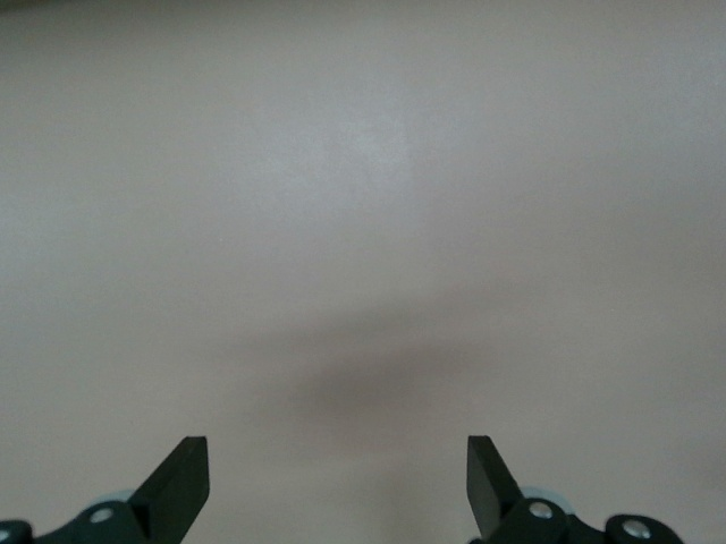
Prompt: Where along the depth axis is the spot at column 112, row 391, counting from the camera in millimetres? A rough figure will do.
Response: 616 millimetres

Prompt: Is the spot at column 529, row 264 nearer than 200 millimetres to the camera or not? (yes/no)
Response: no

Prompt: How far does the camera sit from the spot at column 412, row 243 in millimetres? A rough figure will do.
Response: 593 millimetres

